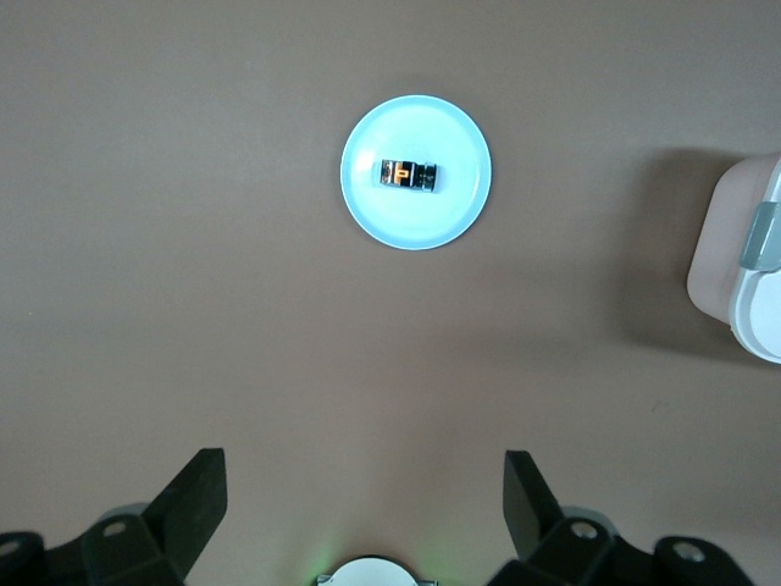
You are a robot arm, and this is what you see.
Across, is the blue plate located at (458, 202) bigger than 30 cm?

no

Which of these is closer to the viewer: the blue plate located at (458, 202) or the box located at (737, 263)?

the box

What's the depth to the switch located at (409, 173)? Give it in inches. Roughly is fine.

about 22 in

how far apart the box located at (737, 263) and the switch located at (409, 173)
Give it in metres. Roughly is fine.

about 0.37 m

